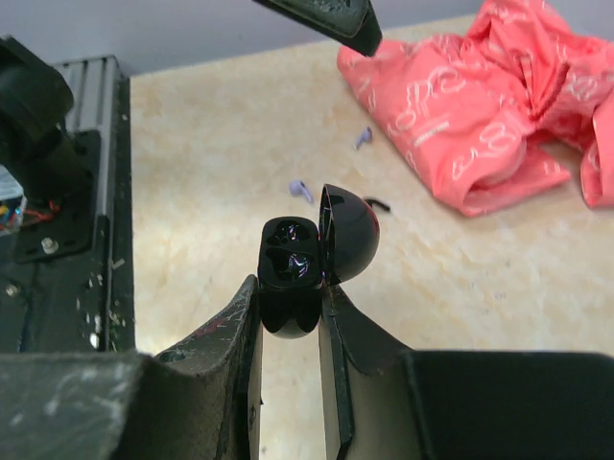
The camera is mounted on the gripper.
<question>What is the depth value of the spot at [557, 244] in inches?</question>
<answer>14.1 in.</answer>
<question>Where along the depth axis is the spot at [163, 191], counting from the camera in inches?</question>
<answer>16.6 in.</answer>
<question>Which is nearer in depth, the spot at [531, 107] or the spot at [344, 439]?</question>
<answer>The spot at [344, 439].</answer>
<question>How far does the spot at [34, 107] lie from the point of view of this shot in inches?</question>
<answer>12.7 in.</answer>
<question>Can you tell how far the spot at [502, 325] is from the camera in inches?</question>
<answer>12.2 in.</answer>
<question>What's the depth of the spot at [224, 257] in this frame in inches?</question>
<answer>14.3 in.</answer>
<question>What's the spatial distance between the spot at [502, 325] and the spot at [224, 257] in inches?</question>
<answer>10.0 in.</answer>
